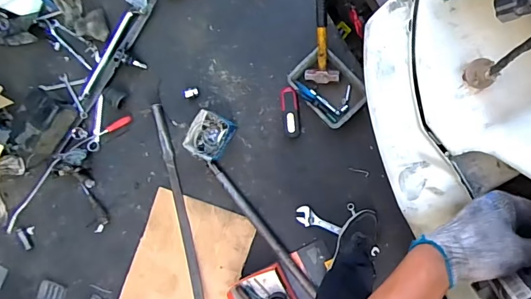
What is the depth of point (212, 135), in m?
1.383
